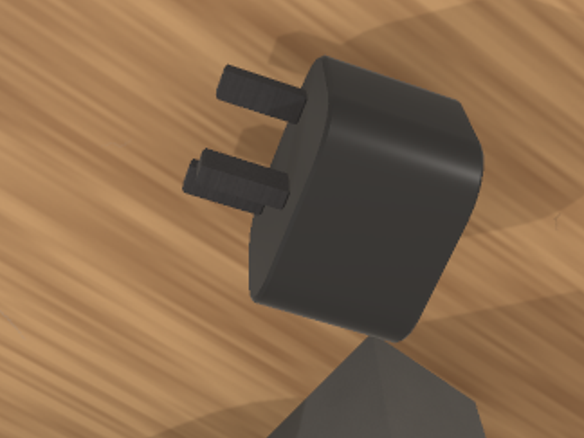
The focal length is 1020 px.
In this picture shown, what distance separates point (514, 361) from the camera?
25.1cm

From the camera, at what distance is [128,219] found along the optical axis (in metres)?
0.228

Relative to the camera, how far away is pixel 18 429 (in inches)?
10.05

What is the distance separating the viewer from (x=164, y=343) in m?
0.244

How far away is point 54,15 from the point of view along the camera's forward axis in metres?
0.205

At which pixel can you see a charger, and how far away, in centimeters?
(348, 193), 18.1 centimeters

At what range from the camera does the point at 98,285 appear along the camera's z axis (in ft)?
0.775

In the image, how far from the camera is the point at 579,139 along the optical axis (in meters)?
0.223
